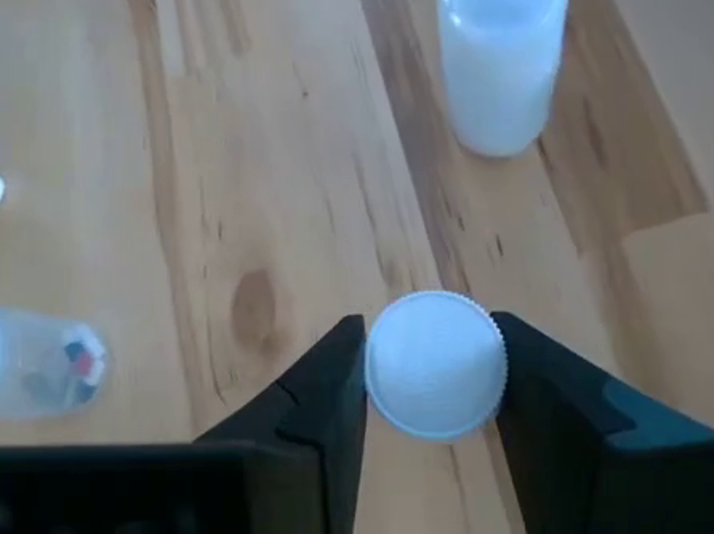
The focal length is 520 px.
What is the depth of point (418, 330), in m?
0.093
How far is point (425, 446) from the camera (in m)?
0.161
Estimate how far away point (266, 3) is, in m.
0.217
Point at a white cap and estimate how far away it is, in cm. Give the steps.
Pixel: (433, 350)
Edges: (436, 291), (436, 440)
Size in the image = 440 - 291 = 149 px
Physical size ≈ 2.5 cm
Distance from the camera = focal length × physical size / size in the image = 520 × 2.5 / 149 = 8.7 cm
